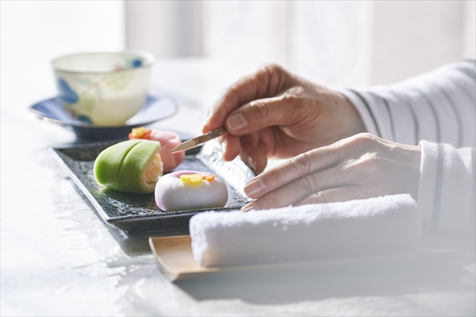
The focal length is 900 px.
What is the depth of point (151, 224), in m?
0.60
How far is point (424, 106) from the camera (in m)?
0.84
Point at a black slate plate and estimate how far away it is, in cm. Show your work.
Location: (144, 205)
Edge pixels: (73, 180), (243, 192)
Apparent size = √((243 - 73)² + (192 - 180)²) = 170 px
Real size ≈ 12.8 cm
Depth = focal length × real size / apparent size = 900 × 12.8 / 170 = 67.8 cm
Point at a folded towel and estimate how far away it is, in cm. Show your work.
Location: (307, 232)
Edge pixels: (193, 242), (420, 223)
Apparent size = √((420 - 193)² + (242 - 223)²) = 228 px
Real size ≈ 13.7 cm
Depth = focal length × real size / apparent size = 900 × 13.7 / 228 = 54.1 cm
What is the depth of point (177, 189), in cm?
63.3
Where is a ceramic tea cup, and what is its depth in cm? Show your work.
Location: (103, 85)
Edge pixels: (58, 89), (149, 81)
Apparent size = √((149 - 58)² + (89 - 81)²) = 91 px
Real size ≈ 8.9 cm
Depth = focal length × real size / apparent size = 900 × 8.9 / 91 = 88.0 cm
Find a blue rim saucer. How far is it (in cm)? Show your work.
Location: (105, 132)
Edge pixels: (32, 113), (177, 110)
Apparent size = √((177 - 32)² + (113 - 110)²) = 145 px
Real size ≈ 14.8 cm
Depth = focal length × real size / apparent size = 900 × 14.8 / 145 = 91.9 cm
